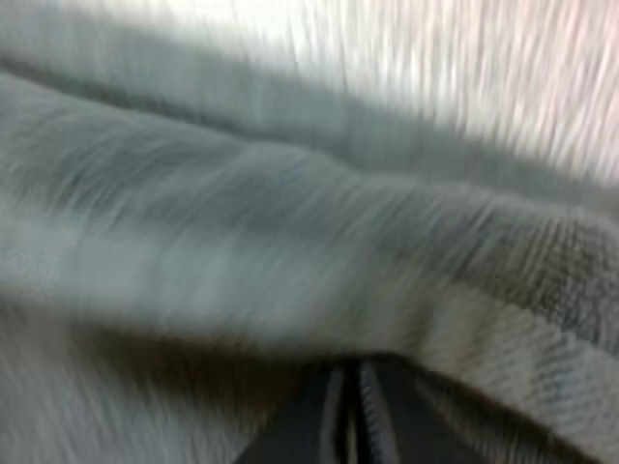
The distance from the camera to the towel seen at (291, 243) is 13 centimetres.
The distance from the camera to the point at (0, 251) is 14 centimetres.
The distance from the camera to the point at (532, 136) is 13 centimetres.
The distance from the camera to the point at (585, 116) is 12 centimetres.
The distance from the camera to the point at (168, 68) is 14 centimetres.
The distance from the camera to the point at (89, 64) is 14 centimetres.
